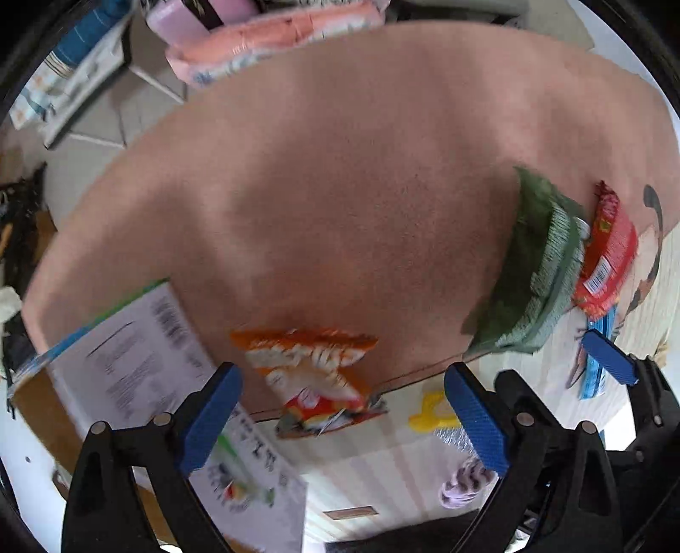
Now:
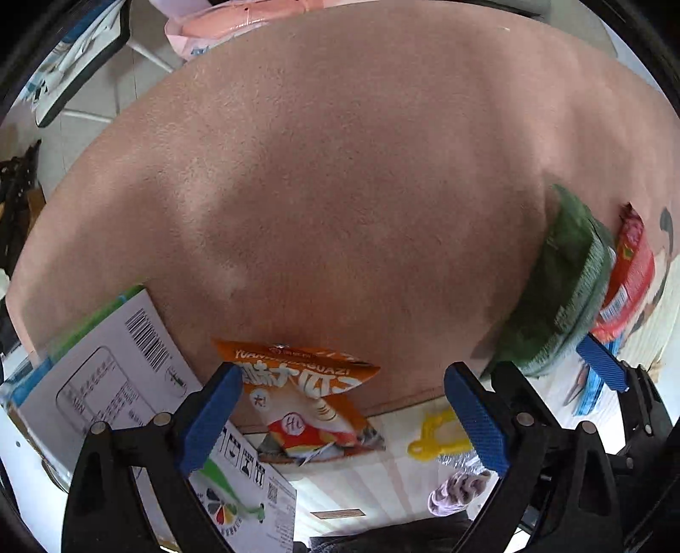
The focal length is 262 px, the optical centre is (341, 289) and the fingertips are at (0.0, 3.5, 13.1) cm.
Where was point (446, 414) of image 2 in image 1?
[443, 393]
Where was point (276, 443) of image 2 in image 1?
[294, 418]
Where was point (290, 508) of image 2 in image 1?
[301, 498]
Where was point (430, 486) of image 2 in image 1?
[440, 478]
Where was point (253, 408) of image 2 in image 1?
[269, 390]
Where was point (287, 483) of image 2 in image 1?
[297, 474]
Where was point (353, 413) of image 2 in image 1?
[360, 381]
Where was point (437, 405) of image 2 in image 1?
[435, 383]
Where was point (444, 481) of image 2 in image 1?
[454, 471]
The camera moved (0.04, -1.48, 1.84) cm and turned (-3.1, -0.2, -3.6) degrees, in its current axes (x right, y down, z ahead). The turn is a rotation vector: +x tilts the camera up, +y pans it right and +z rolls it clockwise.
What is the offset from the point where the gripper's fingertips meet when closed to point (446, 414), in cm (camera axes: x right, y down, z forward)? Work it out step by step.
Same point in image 1: (443, 393)
Lens distortion: too large to triangulate
Estimated depth ~ 14.4 cm
Right of the camera ~ 6.7 cm
Down from the camera ~ 8.0 cm
Offset = (right, down, depth) - fingertips = (6.7, 8.0, 14.4) - (0.0, 3.5, 13.1) = (6.7, 4.5, 1.3) cm
Between the fingers? no
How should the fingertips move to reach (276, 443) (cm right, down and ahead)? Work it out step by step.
Same point in image 1: (294, 418)
Lens distortion: too large to triangulate
Estimated depth ~ 14.8 cm
Right of the camera ~ -4.3 cm
Down from the camera ~ 10.3 cm
Offset = (right, down, depth) - fingertips = (-4.3, 10.3, 14.8) - (0.0, 3.5, 13.1) = (-4.3, 6.8, 1.7) cm
Between the fingers? no
